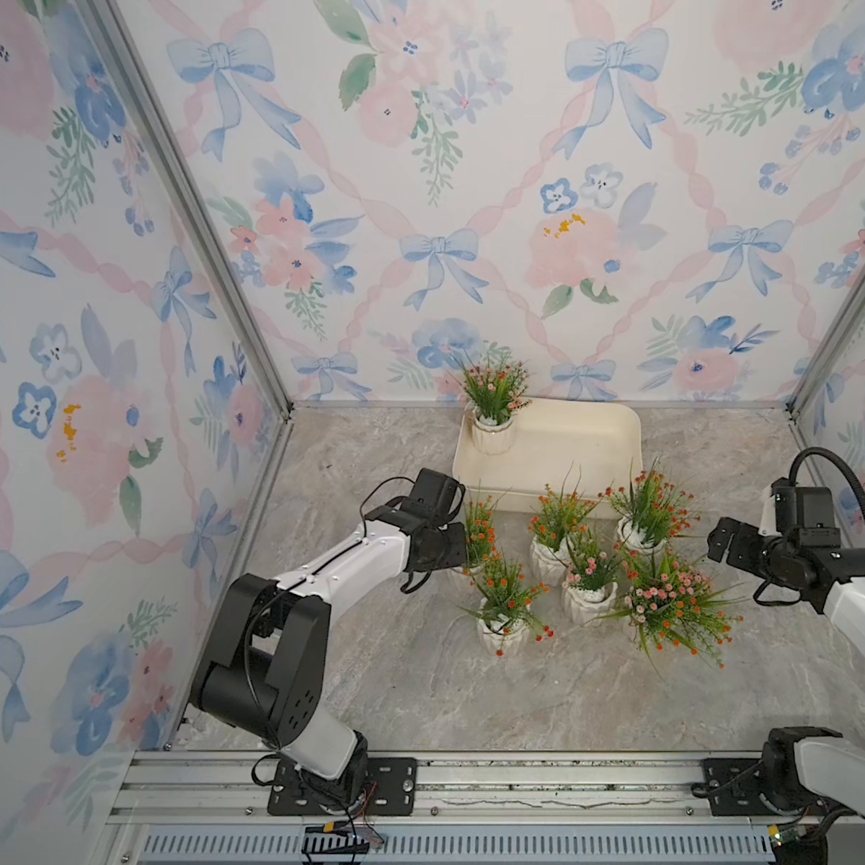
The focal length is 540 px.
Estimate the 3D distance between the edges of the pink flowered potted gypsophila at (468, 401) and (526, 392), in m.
0.119
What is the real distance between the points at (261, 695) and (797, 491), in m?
0.627
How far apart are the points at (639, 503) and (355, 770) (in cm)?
57.0
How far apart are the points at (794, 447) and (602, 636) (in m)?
0.622
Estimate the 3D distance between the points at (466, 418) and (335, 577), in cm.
61.6
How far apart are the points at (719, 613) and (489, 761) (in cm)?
39.8
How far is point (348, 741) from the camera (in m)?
0.645
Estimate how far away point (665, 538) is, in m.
0.918
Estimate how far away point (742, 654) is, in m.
0.885
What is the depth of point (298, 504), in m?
1.068
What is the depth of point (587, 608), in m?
0.854
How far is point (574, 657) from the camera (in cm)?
88.1
